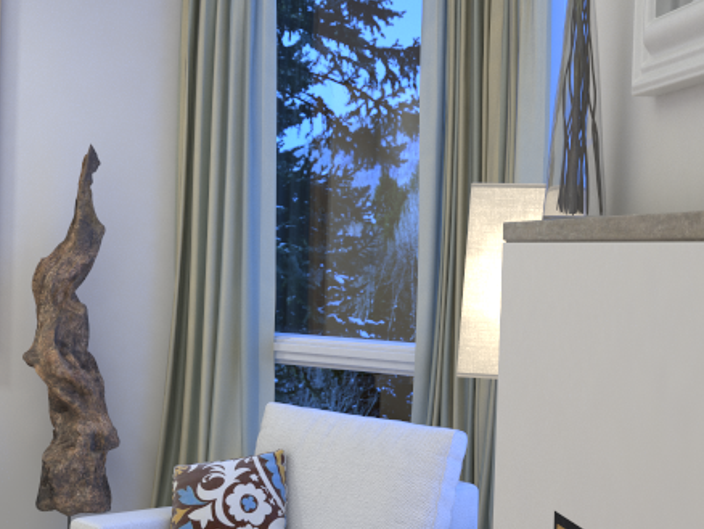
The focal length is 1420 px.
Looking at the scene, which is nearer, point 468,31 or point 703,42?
point 703,42

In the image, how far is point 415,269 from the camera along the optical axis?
13.6 feet

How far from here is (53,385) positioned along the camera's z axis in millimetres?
4277

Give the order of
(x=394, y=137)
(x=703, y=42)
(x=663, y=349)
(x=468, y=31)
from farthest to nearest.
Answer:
(x=394, y=137) → (x=468, y=31) → (x=703, y=42) → (x=663, y=349)

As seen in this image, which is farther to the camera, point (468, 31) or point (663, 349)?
point (468, 31)

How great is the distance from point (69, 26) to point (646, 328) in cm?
341

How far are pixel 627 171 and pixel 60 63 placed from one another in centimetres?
305

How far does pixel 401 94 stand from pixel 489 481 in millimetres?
1173

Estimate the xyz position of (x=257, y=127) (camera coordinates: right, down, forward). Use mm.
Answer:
(-288, -417, 4342)

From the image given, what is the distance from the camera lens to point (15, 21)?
4.50m

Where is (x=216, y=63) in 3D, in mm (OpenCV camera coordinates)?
(-419, -618, 4375)

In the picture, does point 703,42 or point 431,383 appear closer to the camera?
point 703,42

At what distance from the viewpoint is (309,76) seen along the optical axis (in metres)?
4.38

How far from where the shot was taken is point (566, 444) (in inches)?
66.7

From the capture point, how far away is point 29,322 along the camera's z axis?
4524 millimetres

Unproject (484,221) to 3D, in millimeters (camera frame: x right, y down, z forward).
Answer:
(216, -71, 2348)

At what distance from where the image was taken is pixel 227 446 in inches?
172

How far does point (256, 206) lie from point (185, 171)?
290 mm

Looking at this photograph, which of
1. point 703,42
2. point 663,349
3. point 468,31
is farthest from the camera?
point 468,31

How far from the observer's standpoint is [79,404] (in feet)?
14.1

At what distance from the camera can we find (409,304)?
4163 millimetres

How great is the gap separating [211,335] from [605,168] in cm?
262

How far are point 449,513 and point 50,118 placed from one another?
6.94ft
